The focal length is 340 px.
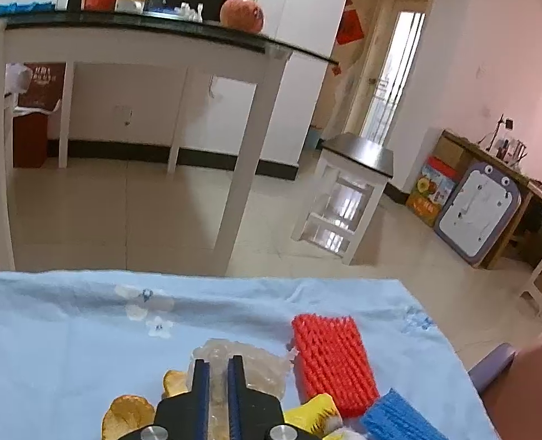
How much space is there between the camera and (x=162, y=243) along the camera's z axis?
1228 mm

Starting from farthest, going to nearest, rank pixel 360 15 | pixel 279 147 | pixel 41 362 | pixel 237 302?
pixel 360 15, pixel 279 147, pixel 237 302, pixel 41 362

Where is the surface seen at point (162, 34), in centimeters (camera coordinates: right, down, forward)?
(-19.5, -38.3, 59.1)

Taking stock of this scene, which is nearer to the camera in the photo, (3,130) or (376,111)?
(3,130)

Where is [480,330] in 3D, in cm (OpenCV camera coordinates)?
(110.6, 50.0, 146.5)

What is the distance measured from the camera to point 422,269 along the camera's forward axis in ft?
5.96

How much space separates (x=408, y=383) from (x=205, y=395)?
26.1 cm

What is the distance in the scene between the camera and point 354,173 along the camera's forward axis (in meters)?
1.36

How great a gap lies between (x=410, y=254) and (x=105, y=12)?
193.4 cm

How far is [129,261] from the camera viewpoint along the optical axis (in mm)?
1079

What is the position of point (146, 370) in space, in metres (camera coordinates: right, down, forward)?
(-0.087, 0.106, 0.214)

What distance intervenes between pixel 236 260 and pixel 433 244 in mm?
1616

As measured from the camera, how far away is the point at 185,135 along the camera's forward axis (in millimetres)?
1896

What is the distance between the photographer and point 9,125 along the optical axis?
123.6cm

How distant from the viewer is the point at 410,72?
261.2 centimetres

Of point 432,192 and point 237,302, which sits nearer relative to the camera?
point 237,302

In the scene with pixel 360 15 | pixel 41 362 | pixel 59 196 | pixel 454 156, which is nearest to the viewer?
pixel 41 362

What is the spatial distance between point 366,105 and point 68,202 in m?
3.04

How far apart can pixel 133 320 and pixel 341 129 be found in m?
3.56

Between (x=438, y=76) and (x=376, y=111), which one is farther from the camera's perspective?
(x=376, y=111)

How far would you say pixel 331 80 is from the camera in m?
3.32

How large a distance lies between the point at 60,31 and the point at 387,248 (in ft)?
5.99

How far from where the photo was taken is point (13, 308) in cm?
20.6
